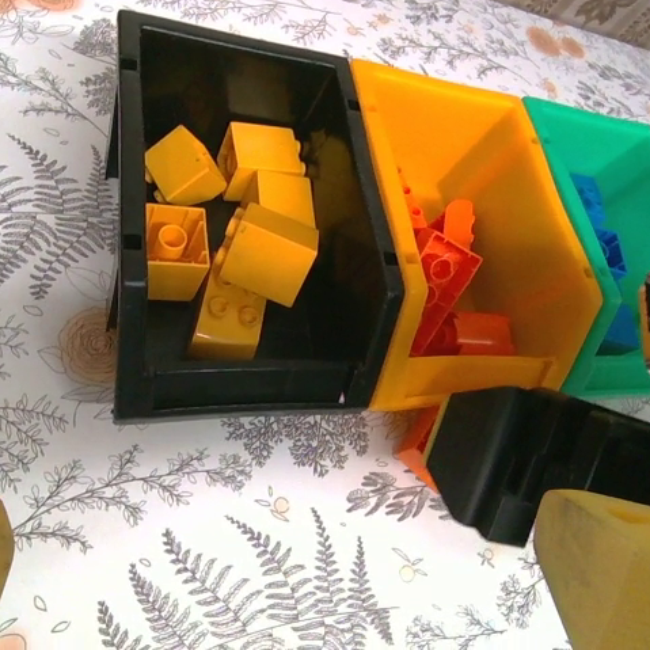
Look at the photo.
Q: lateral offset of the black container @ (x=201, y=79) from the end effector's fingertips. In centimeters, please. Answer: left by 3.4 centimeters
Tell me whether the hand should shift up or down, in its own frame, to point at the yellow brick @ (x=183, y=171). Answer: up
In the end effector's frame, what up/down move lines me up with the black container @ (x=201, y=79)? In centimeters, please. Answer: up by 6.7 centimeters
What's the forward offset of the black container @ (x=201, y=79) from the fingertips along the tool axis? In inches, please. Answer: 9.0 inches
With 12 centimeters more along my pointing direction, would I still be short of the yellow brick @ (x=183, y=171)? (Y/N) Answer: Y
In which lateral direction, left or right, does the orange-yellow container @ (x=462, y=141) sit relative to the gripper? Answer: right
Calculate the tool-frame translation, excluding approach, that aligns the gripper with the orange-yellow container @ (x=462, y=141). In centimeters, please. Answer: right by 12.4 centimeters, up by 3.1 centimeters
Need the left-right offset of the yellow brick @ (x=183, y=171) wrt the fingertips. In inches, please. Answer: left by 1.8 inches
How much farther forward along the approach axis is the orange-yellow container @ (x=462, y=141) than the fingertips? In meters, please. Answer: 0.283 meters
